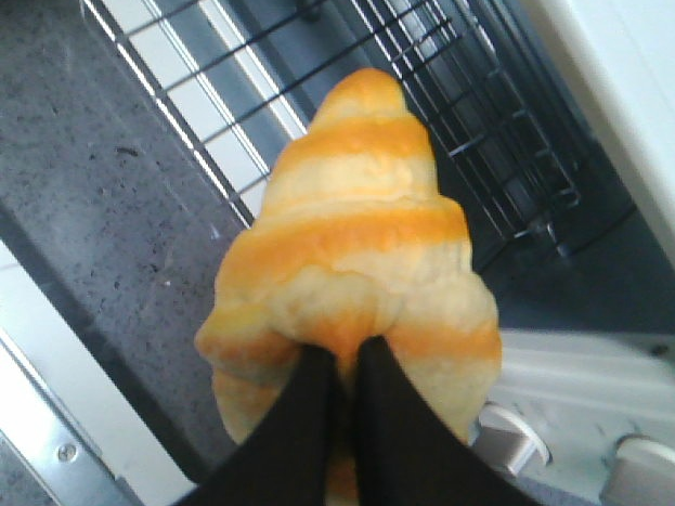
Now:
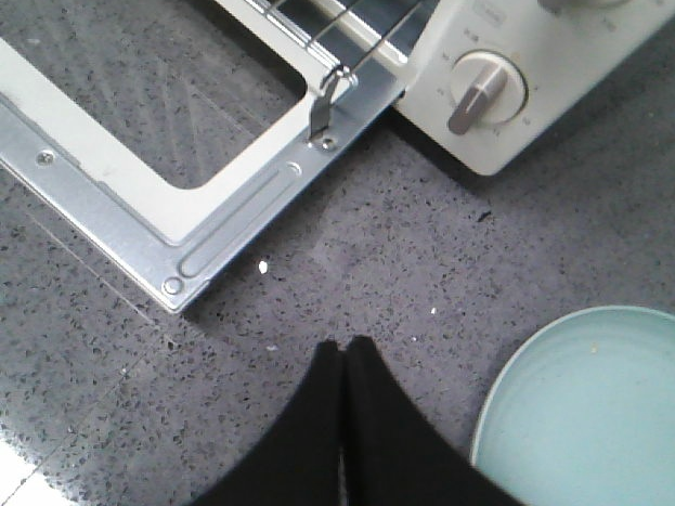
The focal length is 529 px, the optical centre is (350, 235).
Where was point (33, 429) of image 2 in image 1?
out of view
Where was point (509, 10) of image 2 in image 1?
[563, 429]
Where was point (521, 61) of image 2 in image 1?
[555, 450]
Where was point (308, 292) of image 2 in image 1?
out of view
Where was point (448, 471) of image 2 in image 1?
on the gripper
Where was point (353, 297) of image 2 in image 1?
out of view
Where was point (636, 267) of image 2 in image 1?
out of view
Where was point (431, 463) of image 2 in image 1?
on the gripper
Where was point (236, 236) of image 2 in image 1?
out of view
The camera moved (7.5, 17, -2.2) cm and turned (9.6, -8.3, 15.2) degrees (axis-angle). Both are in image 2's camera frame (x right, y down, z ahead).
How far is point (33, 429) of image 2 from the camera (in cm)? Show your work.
In image 1: out of view, so can't triangulate
Depth by eye ≈ 21.1 cm
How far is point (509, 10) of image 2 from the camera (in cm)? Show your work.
In image 1: (563, 429)
Lens distortion: small
Without the rotation = (563, 429) rotated by (-9.6, 8.3, -15.2) degrees = (743, 471)
Parallax in y = 471 - 10 = 461 px
Pixels from centre = 471 - 235 = 236 px
Depth = (focal length * move down - pixels from centre * move ahead) / parallax = (529 * 17 - 236 * (-2.2)) / 461 = (8993 - (-519.2)) / 461 = 9512.2 / 461 = 20.6 cm
